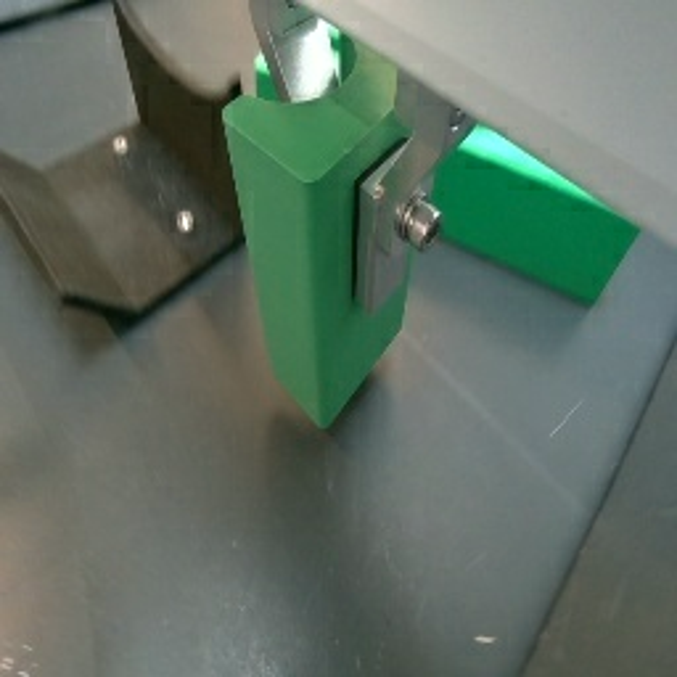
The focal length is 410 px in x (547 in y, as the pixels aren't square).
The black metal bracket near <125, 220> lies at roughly 24.3 cm from the camera.
